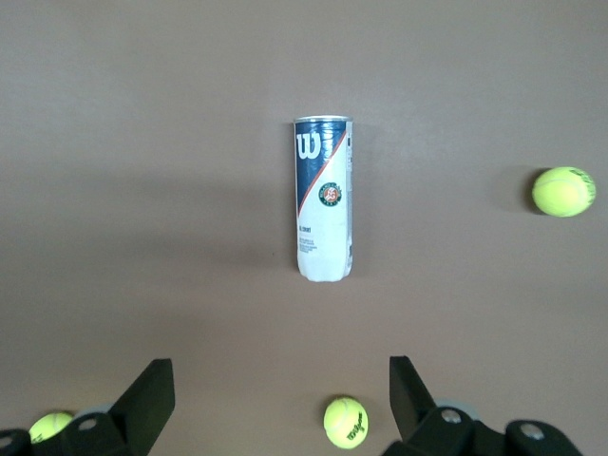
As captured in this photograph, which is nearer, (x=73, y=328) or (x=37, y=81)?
(x=37, y=81)

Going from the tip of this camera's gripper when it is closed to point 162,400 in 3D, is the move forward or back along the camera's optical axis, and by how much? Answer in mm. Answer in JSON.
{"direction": "back", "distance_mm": 24}

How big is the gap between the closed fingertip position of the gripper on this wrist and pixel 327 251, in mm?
315

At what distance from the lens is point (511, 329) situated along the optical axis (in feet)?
1.85

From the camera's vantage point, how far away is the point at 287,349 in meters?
0.57

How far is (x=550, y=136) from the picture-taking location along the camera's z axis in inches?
19.75

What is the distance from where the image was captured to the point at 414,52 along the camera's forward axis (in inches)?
18.97

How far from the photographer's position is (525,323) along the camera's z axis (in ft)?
1.84

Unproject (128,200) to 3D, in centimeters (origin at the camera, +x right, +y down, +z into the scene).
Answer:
(-25.6, -4.1, 52.8)

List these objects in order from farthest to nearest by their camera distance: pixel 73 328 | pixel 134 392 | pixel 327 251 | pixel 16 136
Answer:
pixel 73 328
pixel 16 136
pixel 327 251
pixel 134 392

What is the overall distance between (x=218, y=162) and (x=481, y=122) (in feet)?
1.20

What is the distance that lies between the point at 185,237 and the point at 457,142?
1.340ft

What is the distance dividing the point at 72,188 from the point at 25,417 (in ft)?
1.32

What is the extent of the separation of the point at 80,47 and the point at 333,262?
1.445 feet

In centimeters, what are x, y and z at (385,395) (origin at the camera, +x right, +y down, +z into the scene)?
(12.7, 26.8, 59.0)

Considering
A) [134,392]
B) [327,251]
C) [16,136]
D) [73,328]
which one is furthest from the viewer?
[73,328]

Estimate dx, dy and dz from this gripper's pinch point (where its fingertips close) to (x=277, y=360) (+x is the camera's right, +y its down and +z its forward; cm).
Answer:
(-3.4, 14.7, 41.6)

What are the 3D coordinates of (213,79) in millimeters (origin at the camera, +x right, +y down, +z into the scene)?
(-125, -202, 492)

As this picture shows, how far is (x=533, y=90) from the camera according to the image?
49.0 centimetres

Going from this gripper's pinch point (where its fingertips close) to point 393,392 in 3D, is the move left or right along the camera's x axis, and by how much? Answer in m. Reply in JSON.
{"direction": "right", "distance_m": 0.045}

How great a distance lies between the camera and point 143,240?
540mm

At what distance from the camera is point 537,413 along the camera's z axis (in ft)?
1.95

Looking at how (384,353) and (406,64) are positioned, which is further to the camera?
(384,353)

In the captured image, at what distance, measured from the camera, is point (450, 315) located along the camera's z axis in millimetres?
559

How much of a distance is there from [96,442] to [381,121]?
481mm

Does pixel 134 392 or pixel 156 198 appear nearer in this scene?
pixel 134 392

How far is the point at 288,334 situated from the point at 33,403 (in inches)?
17.30
